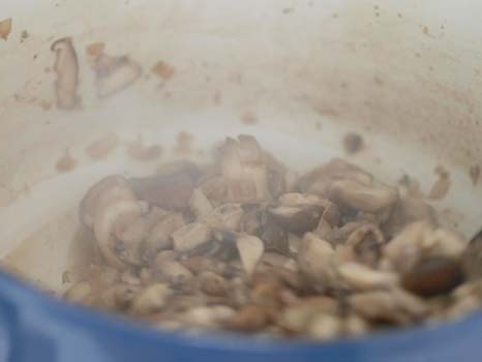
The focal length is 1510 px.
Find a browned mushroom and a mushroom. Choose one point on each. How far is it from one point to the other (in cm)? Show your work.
Browned mushroom: at (302, 212), depth ≈ 62.3 cm
Mushroom: at (113, 219), depth ≈ 63.0 cm
Difference across the image ≈ 7.8 cm
Depth difference = 63.0 - 62.3 = 0.7 cm
Straight-line distance = √(difference across the image² + depth difference²) = √(7.8² + 0.7²) = 7.8 cm
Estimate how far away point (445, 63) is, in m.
0.650
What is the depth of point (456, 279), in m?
0.512
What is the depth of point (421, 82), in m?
0.661
